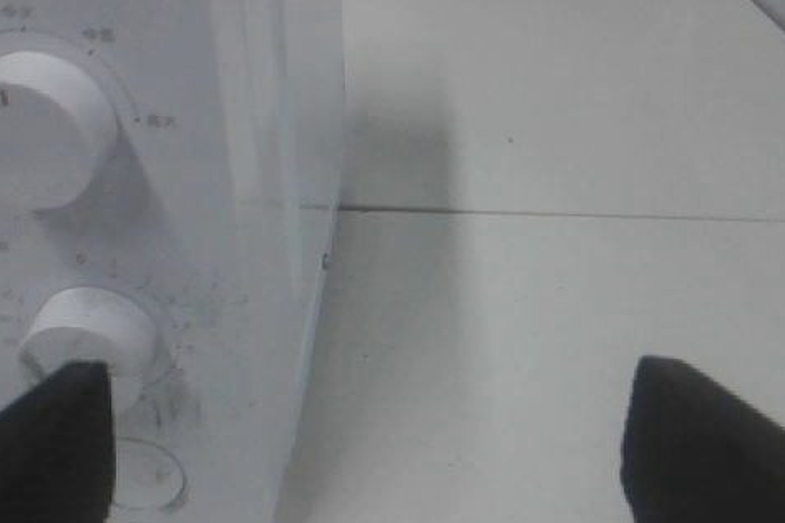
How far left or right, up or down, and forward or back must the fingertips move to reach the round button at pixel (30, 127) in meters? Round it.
left: 0.08, up: 0.02 and forward: 0.09

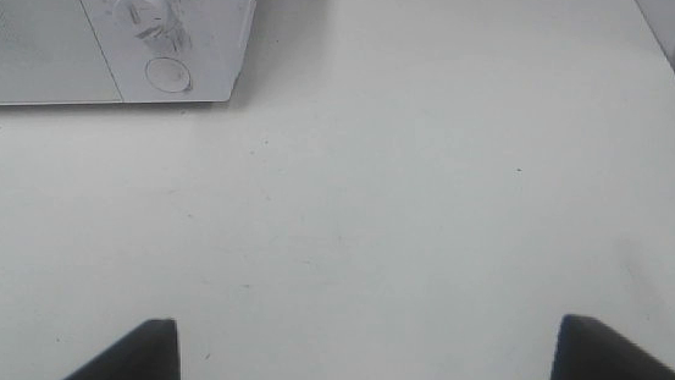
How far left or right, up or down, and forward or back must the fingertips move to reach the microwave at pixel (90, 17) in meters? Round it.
left: 0.20, up: 0.04 and forward: 0.38

